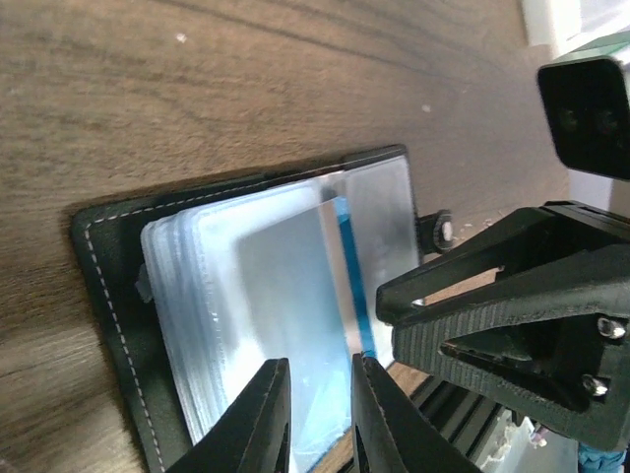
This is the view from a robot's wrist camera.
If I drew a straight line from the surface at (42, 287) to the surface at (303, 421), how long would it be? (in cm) 8.8 cm.
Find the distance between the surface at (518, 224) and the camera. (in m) 0.154 m.
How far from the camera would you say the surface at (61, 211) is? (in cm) 8.7 cm.
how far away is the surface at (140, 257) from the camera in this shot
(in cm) 9.7 cm.
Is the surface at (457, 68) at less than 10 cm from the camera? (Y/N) N.
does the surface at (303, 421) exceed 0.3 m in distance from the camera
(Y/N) N.
